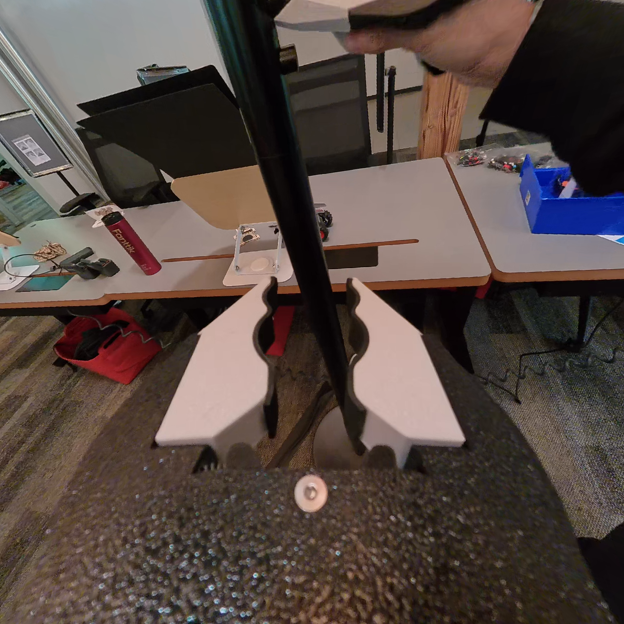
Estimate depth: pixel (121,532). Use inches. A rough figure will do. 2 in
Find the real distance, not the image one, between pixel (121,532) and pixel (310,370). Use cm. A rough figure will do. 139 cm
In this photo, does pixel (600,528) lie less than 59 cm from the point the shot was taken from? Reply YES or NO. NO
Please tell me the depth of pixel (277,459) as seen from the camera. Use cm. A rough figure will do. 115 cm
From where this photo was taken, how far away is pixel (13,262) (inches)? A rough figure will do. 53 in
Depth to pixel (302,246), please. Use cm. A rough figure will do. 35 cm
